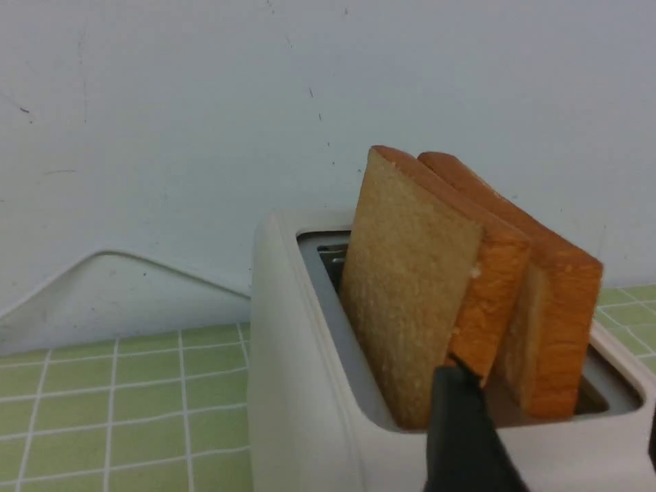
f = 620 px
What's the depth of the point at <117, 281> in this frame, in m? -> About 0.512 metres
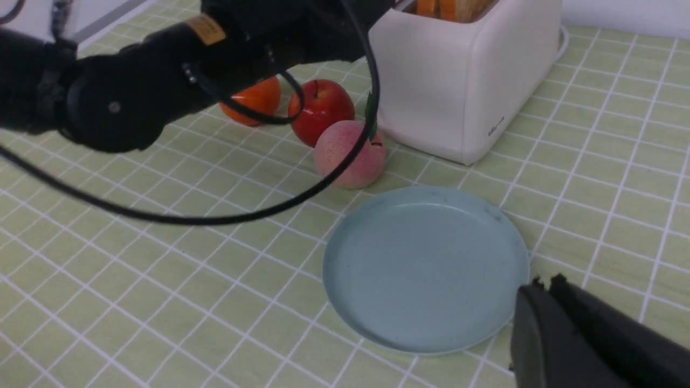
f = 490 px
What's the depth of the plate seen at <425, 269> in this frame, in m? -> About 0.459 metres
